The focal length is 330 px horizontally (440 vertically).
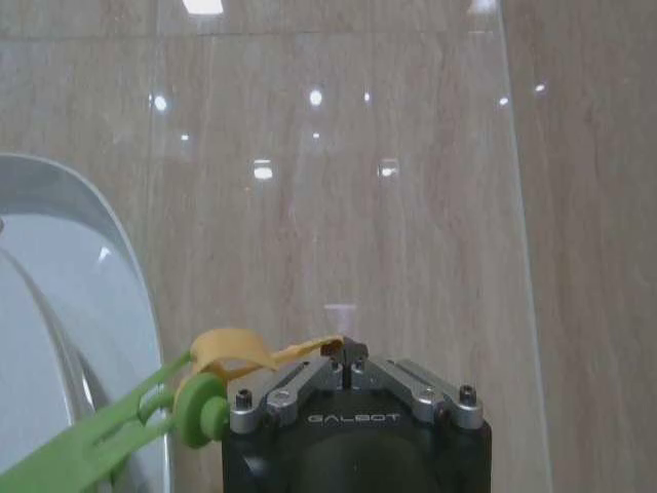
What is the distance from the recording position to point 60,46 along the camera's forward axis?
0.443 m

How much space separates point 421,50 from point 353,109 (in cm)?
11.1

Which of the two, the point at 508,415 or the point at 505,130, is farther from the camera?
the point at 505,130

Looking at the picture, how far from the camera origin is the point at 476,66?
0.431 metres

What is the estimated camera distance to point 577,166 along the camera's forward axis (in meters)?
0.371

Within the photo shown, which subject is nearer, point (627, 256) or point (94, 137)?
point (627, 256)

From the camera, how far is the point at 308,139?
1.356ft

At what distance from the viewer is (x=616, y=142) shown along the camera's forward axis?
1.157ft

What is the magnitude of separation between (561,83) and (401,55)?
0.619 feet

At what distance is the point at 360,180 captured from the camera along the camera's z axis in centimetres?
40.1

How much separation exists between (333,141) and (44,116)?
1.238 feet

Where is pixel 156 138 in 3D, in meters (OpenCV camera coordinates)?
(-0.227, -0.108, 0.419)

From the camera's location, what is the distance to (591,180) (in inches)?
14.28

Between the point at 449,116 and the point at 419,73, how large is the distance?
58 mm

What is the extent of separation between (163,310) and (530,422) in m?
0.407

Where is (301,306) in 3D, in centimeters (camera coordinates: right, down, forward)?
(-3.8, 4.7, 37.6)

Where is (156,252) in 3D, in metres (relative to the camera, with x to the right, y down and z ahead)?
(-0.211, 0.001, 0.391)

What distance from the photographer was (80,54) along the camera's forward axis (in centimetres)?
44.0

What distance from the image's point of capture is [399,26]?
1.457 ft

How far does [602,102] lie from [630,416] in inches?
9.81

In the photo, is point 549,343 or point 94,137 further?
point 94,137
